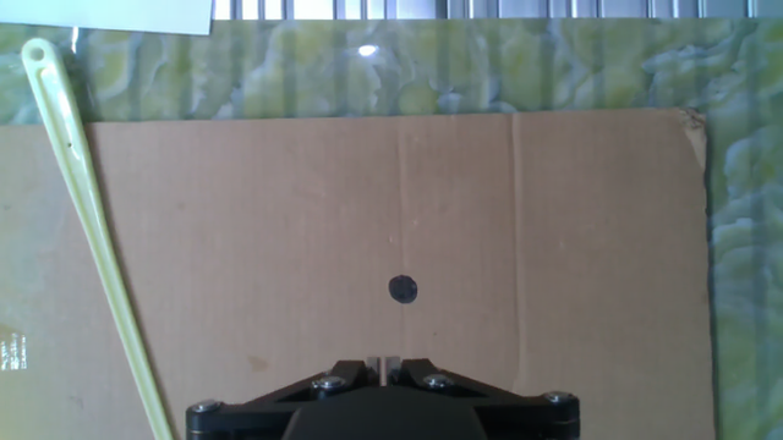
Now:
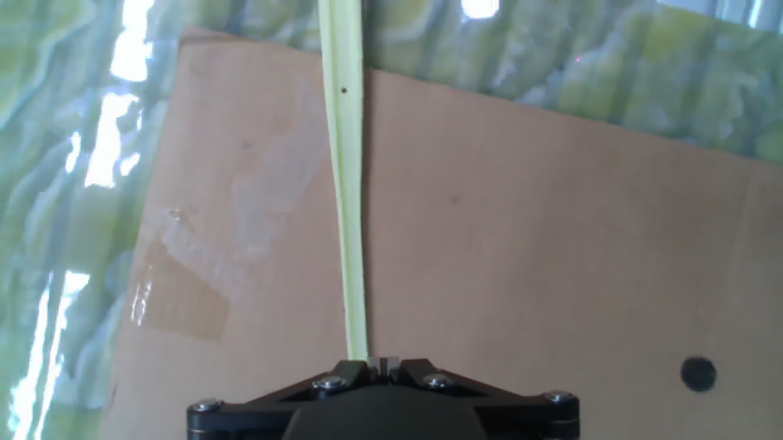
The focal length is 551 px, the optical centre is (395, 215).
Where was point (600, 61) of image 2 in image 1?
[266, 73]
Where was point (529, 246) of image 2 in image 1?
[247, 226]
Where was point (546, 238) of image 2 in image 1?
[259, 216]
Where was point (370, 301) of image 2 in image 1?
[134, 303]
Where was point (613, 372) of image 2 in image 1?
[339, 305]
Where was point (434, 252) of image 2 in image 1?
[176, 250]
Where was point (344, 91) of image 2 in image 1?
[69, 145]
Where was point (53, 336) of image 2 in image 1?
out of view
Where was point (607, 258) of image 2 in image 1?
[309, 219]
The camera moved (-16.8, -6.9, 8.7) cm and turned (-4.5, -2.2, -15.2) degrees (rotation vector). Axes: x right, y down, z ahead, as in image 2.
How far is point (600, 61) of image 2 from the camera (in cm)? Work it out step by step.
Same point in image 1: (266, 73)
Lens distortion: small
With the camera's turn undone = (266, 73) rotated by (4.5, 2.2, 15.2) degrees = (333, 1)
Disparity in x = 333 - 600 = -267 px
Pixels from centre = 333 - 395 = -62 px
Depth = (focal length · move right - pixels from centre · move ahead) / disparity = (551 · (-16.8) - (-62) · 8.7) / (-267) = (-9256.8 - (-539.4)) / (-267) = -8717.4 / (-267) = 32.6 cm
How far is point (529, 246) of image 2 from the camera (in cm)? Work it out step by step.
Same point in image 1: (247, 226)
Lens distortion: small
With the camera's turn undone = (247, 226) rotated by (4.5, 2.2, 15.2) degrees = (277, 147)
Disparity in x = 277 - 529 = -252 px
Pixels from centre = 277 - 395 = -118 px
Depth = (focal length · move right - pixels from centre · move ahead) / disparity = (551 · (-16.8) - (-118) · 8.7) / (-252) = (-9256.8 - (-1026.6)) / (-252) = -8230.2 / (-252) = 32.7 cm
